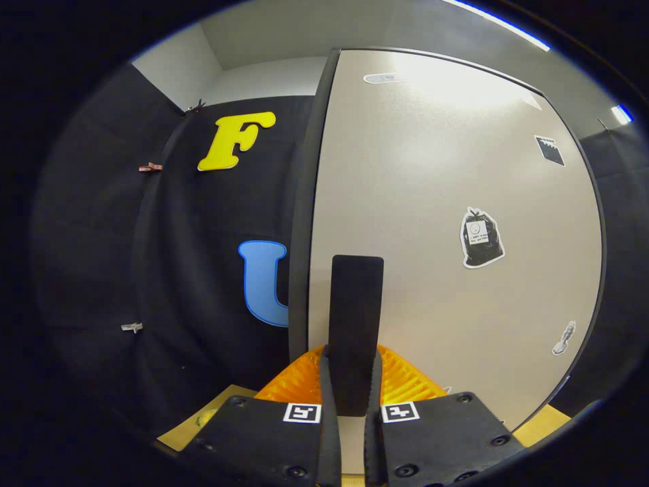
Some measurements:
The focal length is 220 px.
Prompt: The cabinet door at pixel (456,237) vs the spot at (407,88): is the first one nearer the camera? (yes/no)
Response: yes

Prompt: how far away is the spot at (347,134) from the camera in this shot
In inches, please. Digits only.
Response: 6.5

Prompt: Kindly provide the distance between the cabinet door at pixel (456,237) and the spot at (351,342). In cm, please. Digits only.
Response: 11.0

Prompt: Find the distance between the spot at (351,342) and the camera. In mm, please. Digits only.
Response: 115

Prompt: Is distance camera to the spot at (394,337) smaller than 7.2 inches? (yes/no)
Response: yes

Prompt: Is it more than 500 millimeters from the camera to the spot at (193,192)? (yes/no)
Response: yes

